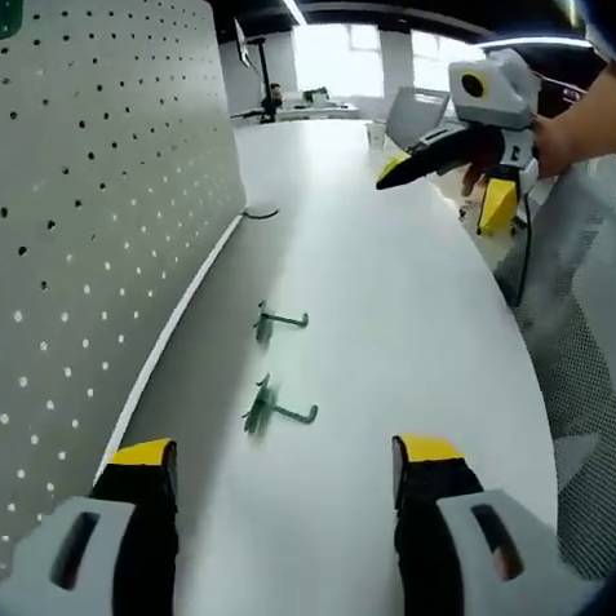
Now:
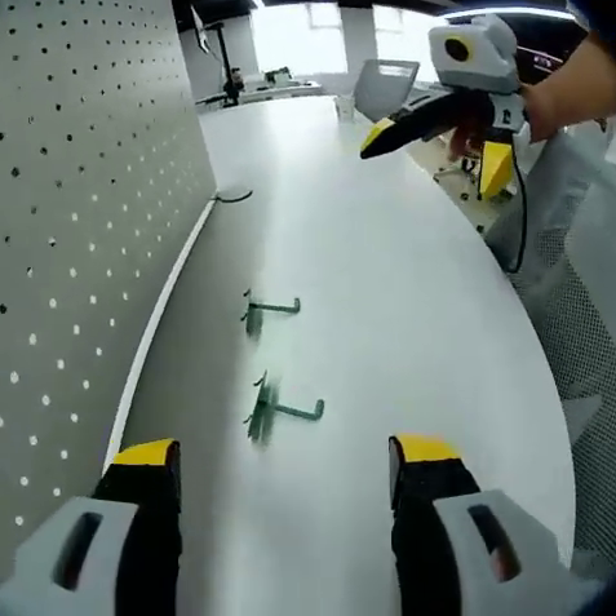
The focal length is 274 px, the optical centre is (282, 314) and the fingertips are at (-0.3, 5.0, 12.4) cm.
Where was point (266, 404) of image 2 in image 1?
[265, 403]
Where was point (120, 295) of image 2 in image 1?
[132, 313]
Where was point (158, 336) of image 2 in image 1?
[168, 349]
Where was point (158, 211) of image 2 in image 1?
[188, 220]
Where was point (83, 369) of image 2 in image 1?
[89, 379]
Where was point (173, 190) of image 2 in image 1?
[205, 201]
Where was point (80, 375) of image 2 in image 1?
[86, 383]
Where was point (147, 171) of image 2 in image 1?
[182, 181]
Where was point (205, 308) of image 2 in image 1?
[220, 317]
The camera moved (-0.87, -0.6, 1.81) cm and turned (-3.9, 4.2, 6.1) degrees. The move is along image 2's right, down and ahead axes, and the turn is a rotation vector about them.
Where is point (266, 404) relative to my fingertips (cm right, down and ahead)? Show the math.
In image 1: (265, 403)
Lens distortion: too large to triangulate
Estimated depth ~ 17.1 cm
Right of the camera ~ -1.0 cm
Down from the camera ~ 5.8 cm
From the fingertips = (right, down, depth) - fingertips = (-1.0, 5.8, 17.1) - (-0.3, 5.0, 12.4) = (-0.7, 0.8, 4.7) cm
Between the fingers? no
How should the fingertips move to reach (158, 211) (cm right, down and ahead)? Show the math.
In image 1: (188, 220)
Lens distortion: too large to triangulate
Estimated depth ~ 23.5 cm
Right of the camera ~ -12.2 cm
Down from the camera ~ -10.1 cm
From the fingertips = (right, down, depth) - fingertips = (-12.2, -10.1, 23.5) - (-0.3, 5.0, 12.4) = (-11.9, -15.1, 11.1) cm
Between the fingers? no
